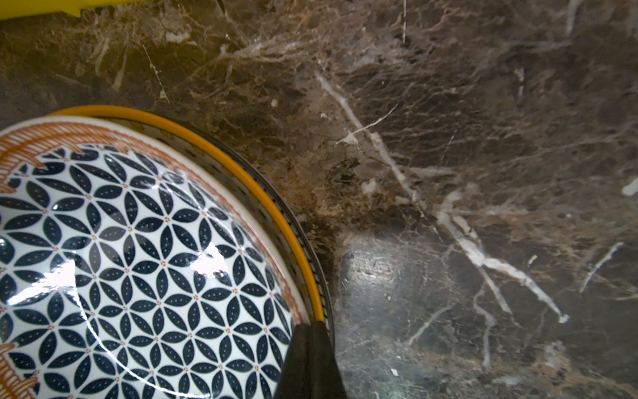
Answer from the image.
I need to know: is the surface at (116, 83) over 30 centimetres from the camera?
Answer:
No
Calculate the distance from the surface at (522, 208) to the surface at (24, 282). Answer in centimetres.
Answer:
Around 28.3 centimetres
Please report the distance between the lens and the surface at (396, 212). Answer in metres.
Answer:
Around 0.135 metres
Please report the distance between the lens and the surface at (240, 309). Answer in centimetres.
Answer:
Around 14.2 centimetres
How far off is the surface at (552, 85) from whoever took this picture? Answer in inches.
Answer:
Around 4.3 inches
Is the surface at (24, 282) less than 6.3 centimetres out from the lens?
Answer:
No
